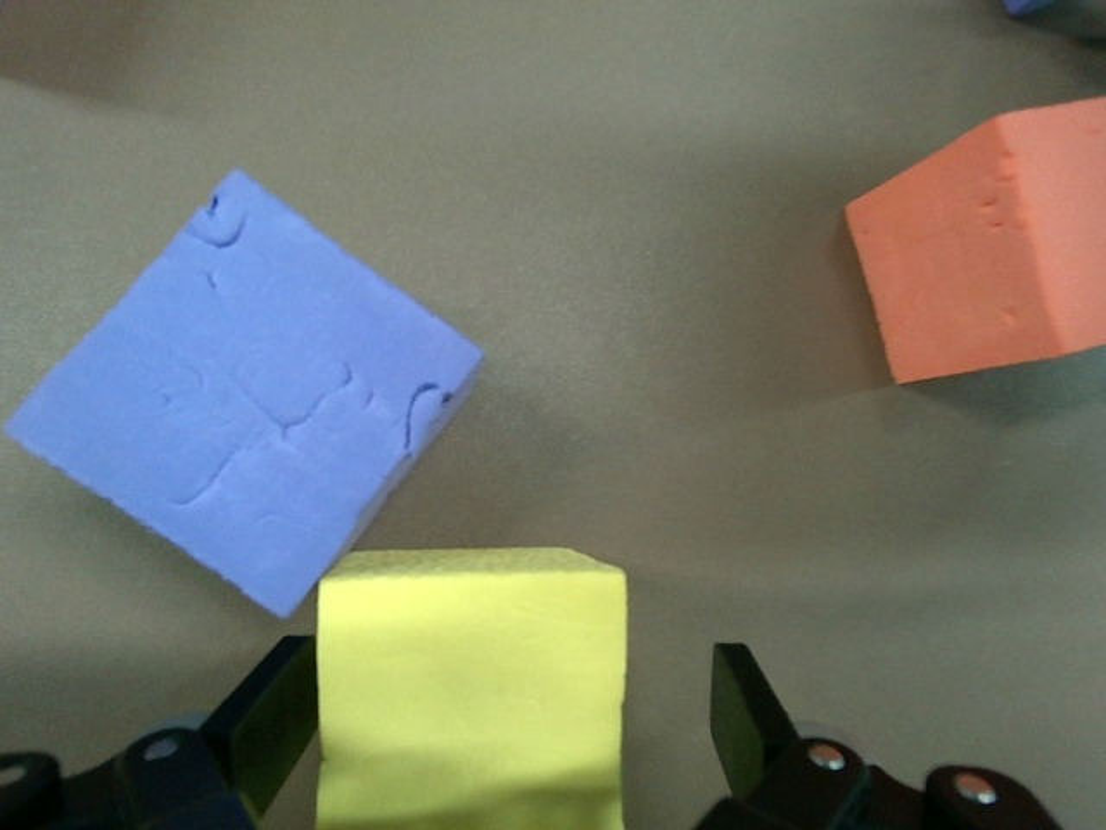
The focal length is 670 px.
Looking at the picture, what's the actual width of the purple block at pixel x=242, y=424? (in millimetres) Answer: About 58 millimetres.
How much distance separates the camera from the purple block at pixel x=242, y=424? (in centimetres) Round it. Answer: Maybe 12 centimetres.
